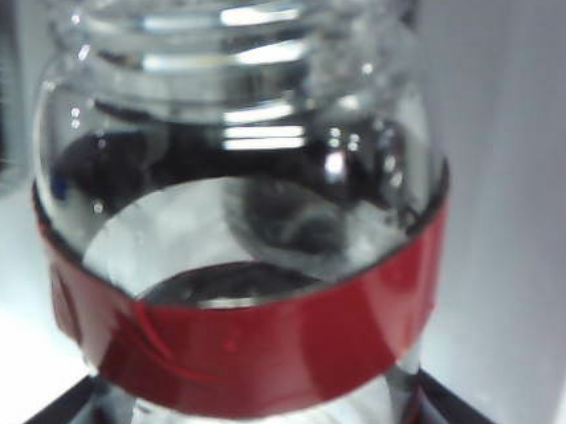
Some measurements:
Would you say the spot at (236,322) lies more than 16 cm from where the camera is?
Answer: no
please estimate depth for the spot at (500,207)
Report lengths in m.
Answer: 0.145 m
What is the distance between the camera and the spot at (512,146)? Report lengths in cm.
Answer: 13.8 cm
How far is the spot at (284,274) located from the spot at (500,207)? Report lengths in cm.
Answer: 8.8 cm
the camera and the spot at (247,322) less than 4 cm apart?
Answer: no
